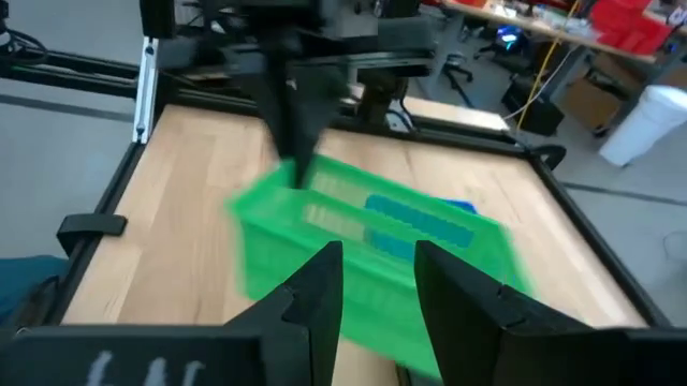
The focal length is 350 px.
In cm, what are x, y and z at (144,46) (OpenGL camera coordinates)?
(-27.9, 21.1, -49.1)

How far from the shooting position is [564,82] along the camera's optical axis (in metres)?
2.673

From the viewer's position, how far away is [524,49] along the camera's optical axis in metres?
3.328

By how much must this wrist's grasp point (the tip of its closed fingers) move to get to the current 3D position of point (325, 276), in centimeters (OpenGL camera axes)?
(-1.4, 0.0, 3.1)

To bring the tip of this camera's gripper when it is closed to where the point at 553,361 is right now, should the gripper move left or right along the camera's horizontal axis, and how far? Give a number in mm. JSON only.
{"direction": "right", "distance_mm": 18}

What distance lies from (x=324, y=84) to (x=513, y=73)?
3775 millimetres

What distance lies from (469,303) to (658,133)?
3.123m

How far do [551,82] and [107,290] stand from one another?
317.2 cm

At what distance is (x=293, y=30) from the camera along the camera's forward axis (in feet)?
0.658

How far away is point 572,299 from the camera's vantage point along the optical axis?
48.0 centimetres

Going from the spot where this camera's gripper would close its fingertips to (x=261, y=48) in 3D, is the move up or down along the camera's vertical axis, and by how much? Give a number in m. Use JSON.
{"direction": "up", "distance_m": 0.104}

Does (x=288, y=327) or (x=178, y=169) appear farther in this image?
(x=178, y=169)

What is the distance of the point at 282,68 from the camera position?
0.668 feet

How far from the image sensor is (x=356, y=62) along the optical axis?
0.661ft

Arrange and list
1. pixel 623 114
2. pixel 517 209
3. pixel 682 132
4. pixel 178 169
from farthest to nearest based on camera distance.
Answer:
pixel 682 132 > pixel 623 114 > pixel 517 209 > pixel 178 169

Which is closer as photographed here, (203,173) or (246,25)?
(246,25)

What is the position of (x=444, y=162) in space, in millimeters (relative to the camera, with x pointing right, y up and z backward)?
(195, 60, -647)

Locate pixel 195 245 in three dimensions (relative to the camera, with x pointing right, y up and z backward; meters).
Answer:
(-0.167, -0.058, -0.400)

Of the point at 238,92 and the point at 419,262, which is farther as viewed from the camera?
the point at 238,92

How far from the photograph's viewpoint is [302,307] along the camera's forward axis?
0.064m

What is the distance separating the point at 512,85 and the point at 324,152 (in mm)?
2866

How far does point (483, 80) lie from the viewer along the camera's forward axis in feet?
10.370

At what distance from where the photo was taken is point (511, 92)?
113.14 inches

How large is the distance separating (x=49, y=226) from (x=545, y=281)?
2.120 ft

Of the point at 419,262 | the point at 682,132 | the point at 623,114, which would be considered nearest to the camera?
the point at 419,262

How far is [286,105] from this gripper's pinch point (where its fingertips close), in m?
0.133

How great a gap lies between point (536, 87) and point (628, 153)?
80.4cm
